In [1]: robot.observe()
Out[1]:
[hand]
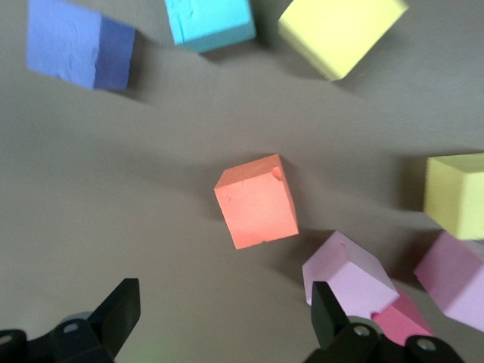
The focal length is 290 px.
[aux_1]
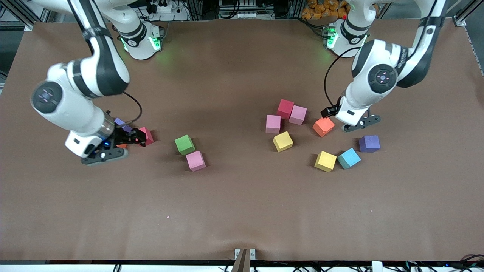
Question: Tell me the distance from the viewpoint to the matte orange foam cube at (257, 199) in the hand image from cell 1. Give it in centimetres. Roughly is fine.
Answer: approximately 25cm

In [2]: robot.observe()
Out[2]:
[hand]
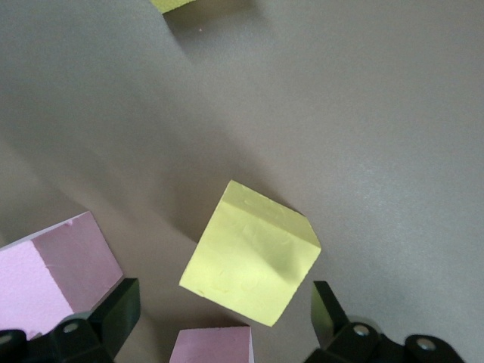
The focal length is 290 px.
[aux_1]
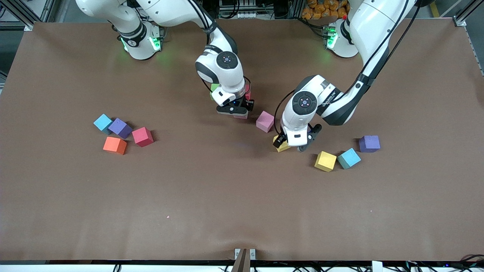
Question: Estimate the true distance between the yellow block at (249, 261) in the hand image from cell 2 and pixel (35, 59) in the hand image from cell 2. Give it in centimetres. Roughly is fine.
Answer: approximately 21cm

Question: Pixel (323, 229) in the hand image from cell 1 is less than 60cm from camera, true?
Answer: yes

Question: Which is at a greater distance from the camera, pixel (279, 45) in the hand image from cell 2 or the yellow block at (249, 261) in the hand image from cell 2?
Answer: pixel (279, 45) in the hand image from cell 2

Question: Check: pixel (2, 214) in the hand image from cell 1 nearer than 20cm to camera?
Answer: no

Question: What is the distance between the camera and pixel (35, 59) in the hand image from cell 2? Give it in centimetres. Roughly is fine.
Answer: approximately 21cm

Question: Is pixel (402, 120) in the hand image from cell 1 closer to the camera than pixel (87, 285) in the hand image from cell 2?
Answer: no

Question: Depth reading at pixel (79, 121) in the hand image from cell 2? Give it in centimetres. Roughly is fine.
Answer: approximately 22cm

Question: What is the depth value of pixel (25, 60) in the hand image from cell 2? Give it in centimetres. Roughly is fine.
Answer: approximately 21cm

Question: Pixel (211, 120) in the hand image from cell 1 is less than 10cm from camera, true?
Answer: no

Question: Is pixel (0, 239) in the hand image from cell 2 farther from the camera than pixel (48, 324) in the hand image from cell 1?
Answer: no

